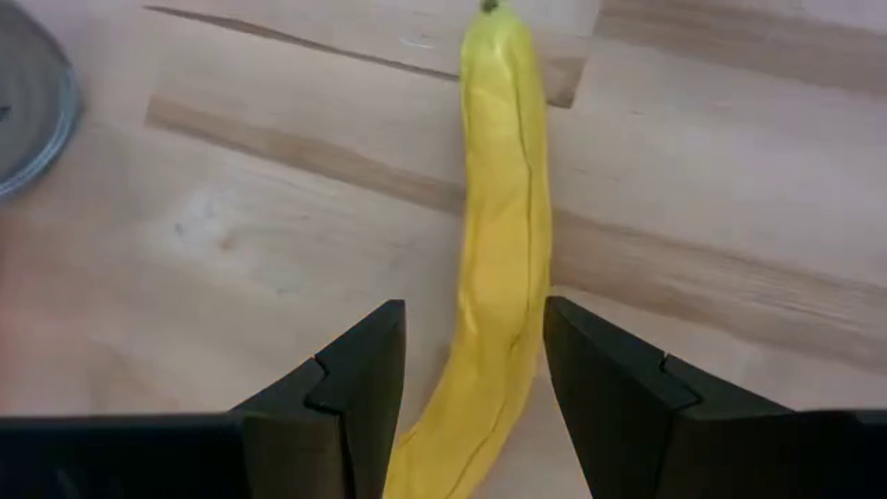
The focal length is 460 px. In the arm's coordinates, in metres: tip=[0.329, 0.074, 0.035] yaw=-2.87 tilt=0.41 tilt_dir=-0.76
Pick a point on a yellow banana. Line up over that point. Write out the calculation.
Yellow banana: at (445, 455)
Going straight down, the gripper lands at: (496, 308)
Offset right in the picture ≈ -0.015 m
Offset up in the picture ≈ -0.047 m
Picture right, in the arm's axes = (cos(yaw), sin(yaw)) = (cos(-2.87), sin(-2.87)) = (-0.963, -0.268)
Picture up, in the arm's axes = (-sin(yaw), cos(yaw)) = (0.268, -0.963)
Move = offset right * picture right + offset up * picture up = -0.015 * (-0.963, -0.268) + (-0.047) * (0.268, -0.963) = (0.002, 0.049) m
New position = tip + move = (0.329, 0.074) + (0.002, 0.049) = (0.331, 0.123) m
Length of the move = sqrt(0.002^2 + 0.049^2) = 0.049 m
Lined up before the move (within 0.02 m)? 0.049 >= 0.02, so no
